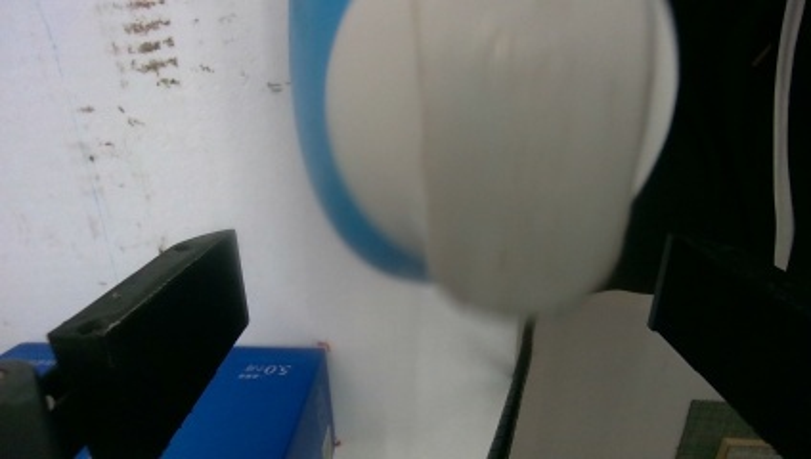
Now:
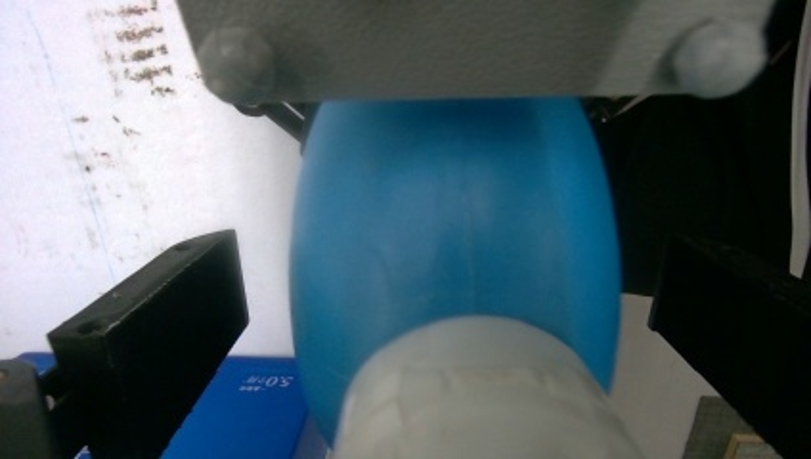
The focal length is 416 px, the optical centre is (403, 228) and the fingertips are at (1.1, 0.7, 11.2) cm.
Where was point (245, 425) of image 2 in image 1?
[245, 411]
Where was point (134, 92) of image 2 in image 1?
[140, 83]
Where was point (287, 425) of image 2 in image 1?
[286, 410]
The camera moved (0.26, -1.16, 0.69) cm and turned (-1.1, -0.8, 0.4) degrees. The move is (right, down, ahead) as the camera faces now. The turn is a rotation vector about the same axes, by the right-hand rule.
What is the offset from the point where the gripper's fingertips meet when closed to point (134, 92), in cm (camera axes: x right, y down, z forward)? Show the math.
In image 1: (140, 83)
Lens distortion: small
With the camera's turn undone = (140, 83) rotated by (1.1, 0.8, -0.4) degrees = (145, 77)
Parallax in y = 77 - 92 = -15 px
Pixels from centre = 77 - 228 = -151 px
Depth = (focal length * move down - pixels from centre * move ahead) / parallax = (416 * (-1.16) - (-151) * 0.69) / (-15) = (-482.56 - (-104.19)) / (-15) = -378.37 / (-15) = 25.2 cm
Right of the camera ≈ -16.5 cm
Down from the camera ≈ -8.4 cm
Offset = (right, down, depth) - fingertips = (-16.5, -8.4, 25.2) - (1.1, 0.7, 11.2) = (-17.6, -9.1, 14.0) cm
Is that point where the fingertips would close? no
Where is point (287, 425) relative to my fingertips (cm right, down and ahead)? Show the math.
In image 1: (286, 410)
Lens distortion: small
With the camera's turn undone = (286, 410) rotated by (1.1, 0.8, -0.4) degrees = (294, 401)
Parallax in y = 401 - 425 = -24 px
Pixels from centre = 401 - 228 = 173 px
Depth = (focal length * move down - pixels from centre * move ahead) / parallax = (416 * (-1.16) - 173 * 0.69) / (-24) = (-482.56 - 119.37) / (-24) = -601.93 / (-24) = 25.1 cm
Right of the camera ≈ -7.1 cm
Down from the camera ≈ 12.0 cm
Offset = (right, down, depth) - fingertips = (-7.1, 12.0, 25.1) - (1.1, 0.7, 11.2) = (-8.2, 11.3, 13.9) cm
Is that point where the fingertips would close? no
